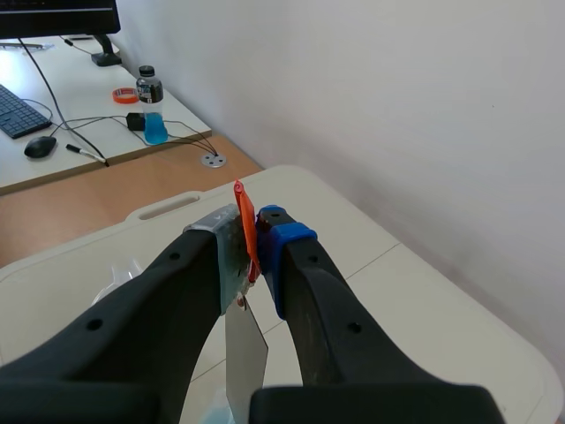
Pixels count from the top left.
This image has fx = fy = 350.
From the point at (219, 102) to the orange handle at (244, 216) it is 105 cm.
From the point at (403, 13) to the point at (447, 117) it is 18 cm.
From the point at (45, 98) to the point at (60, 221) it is 62 cm.
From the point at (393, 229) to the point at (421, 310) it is 29 cm.
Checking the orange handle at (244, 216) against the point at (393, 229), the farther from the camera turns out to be the point at (393, 229).
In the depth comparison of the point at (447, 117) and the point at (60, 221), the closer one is the point at (447, 117).
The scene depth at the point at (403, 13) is 56 cm.
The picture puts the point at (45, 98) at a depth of 117 cm.
